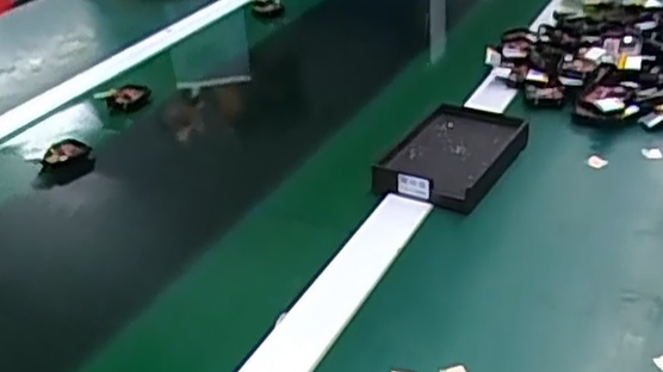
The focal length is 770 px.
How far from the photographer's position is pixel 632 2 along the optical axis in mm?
915

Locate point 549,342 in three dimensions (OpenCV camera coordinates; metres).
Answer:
(0.139, 0.100, 0.490)

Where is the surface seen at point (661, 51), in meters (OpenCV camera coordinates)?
(0.341, -0.138, 0.799)

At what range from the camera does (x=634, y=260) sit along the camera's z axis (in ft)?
1.829

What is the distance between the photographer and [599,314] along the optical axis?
1.681 feet

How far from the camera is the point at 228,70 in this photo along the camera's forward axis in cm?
125.0

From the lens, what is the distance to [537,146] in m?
0.684

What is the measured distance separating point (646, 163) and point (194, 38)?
2.300 ft

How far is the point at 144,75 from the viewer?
4.596 feet

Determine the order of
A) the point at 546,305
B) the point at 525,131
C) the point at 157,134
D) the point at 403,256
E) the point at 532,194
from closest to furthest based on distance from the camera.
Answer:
the point at 546,305 → the point at 403,256 → the point at 532,194 → the point at 525,131 → the point at 157,134

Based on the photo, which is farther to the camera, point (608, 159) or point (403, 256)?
point (608, 159)

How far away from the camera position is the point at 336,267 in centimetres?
65.9

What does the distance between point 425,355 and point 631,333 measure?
0.446 ft

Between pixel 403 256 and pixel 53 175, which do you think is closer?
pixel 403 256

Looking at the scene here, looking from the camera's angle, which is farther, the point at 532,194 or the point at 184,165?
the point at 184,165

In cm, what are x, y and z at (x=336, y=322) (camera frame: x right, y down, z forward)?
(0.5, 11.7, 66.0)

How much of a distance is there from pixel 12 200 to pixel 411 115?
2.472ft

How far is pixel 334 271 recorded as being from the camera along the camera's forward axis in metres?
0.661

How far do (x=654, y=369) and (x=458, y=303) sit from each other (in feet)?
0.421

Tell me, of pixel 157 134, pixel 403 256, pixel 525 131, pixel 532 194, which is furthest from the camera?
pixel 157 134

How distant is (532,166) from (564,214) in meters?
0.073

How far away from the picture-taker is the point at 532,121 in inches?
28.61

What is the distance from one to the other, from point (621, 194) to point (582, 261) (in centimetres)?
11.3
